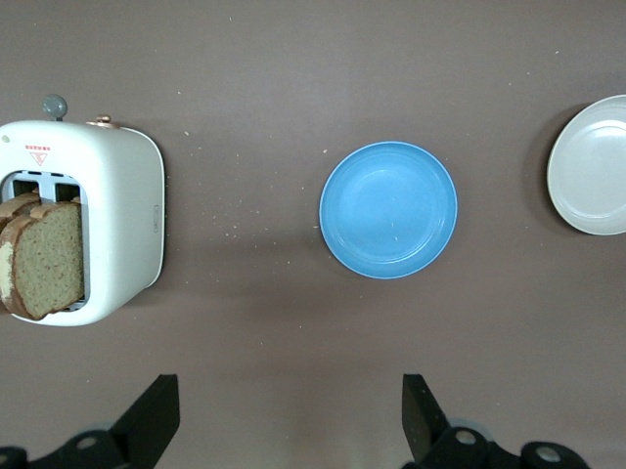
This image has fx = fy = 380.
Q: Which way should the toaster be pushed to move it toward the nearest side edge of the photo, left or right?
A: left
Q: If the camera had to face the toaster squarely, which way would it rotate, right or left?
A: left
